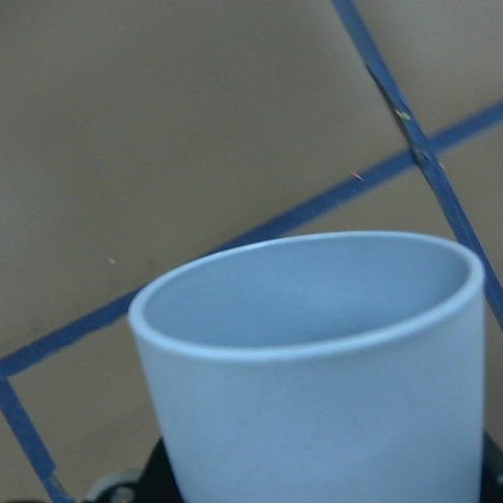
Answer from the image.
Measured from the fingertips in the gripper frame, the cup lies 0.004 m to the left, 0.034 m up and 0.034 m back.
